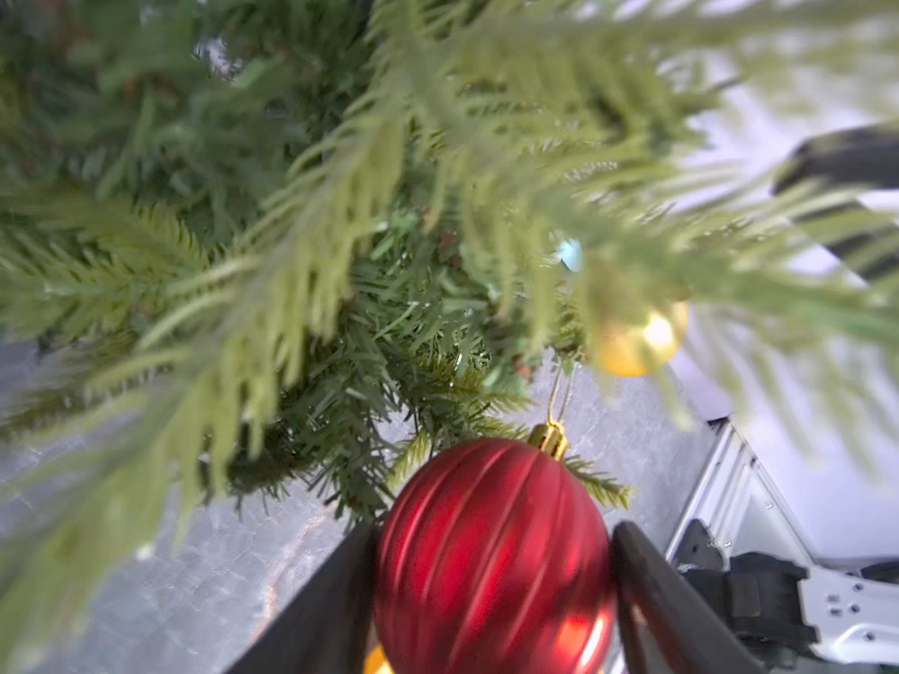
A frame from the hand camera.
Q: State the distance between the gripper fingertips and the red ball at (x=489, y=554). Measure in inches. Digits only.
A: 1
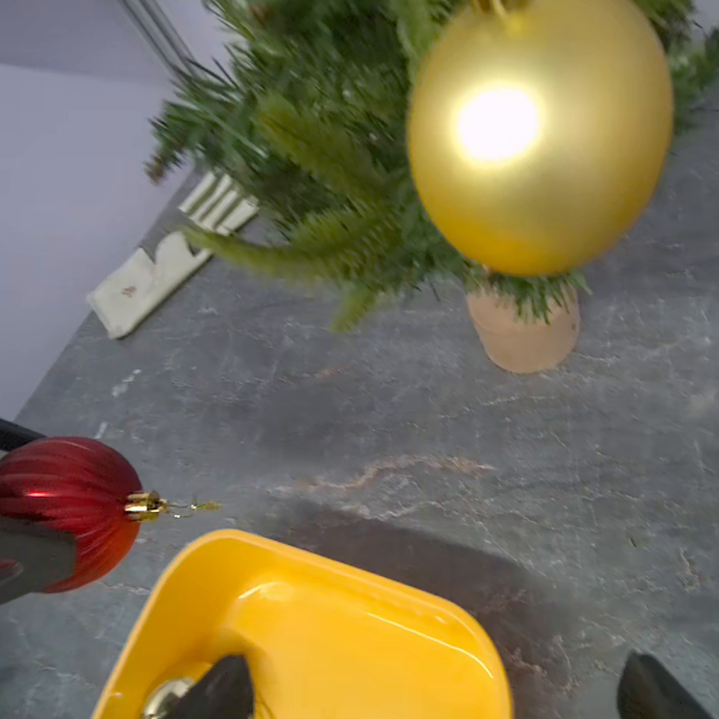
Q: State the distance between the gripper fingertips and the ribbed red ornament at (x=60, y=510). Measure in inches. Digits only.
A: 6
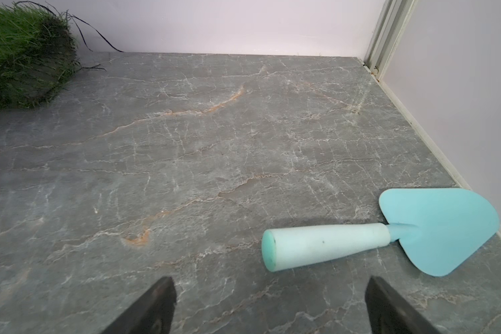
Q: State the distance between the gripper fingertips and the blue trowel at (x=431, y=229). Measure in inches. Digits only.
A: 7
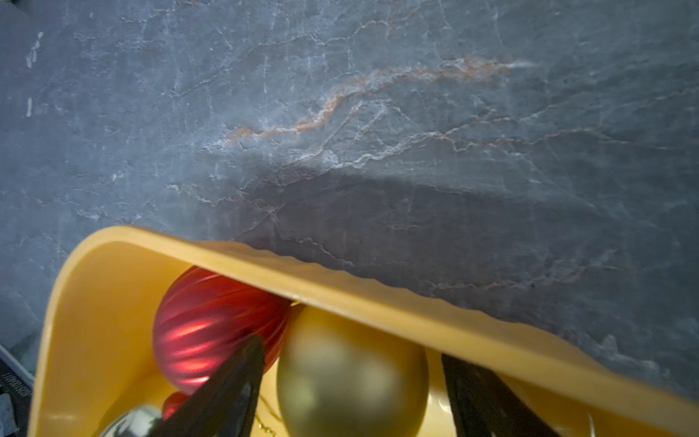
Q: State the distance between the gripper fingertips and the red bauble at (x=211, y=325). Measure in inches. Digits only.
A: 2
